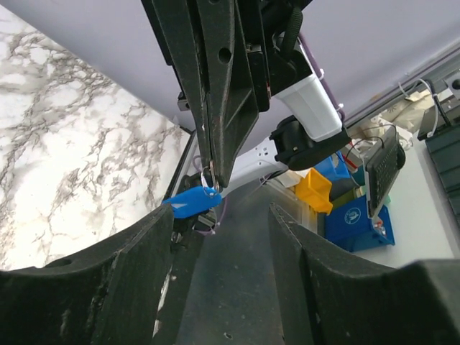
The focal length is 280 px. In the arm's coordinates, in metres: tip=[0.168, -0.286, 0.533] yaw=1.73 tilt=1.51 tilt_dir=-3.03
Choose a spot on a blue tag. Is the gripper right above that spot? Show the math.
Blue tag: at (198, 199)
Going straight down, the gripper lands at: (49, 324)
Offset right in the picture ≈ 0.003 m
Offset up in the picture ≈ 0.022 m
Picture right, in the arm's axes = (cos(yaw), sin(yaw)) = (cos(1.73), sin(1.73)) = (-0.159, 0.987)
Picture up, in the arm's axes = (-sin(yaw), cos(yaw)) = (-0.987, -0.159)
Move = offset right × picture right + offset up × picture up = 0.003 × (-0.159, 0.987) + 0.022 × (-0.987, -0.159) = (-0.022, -0.001) m
Goal = tip + move = (0.168, -0.286) + (-0.022, -0.001) = (0.146, -0.287) m
Length of the move = √((-0.022)² + (-0.001)²) = 0.022 m
Lined up (within 0.02 m)? 0.022 ≥ 0.02, so no
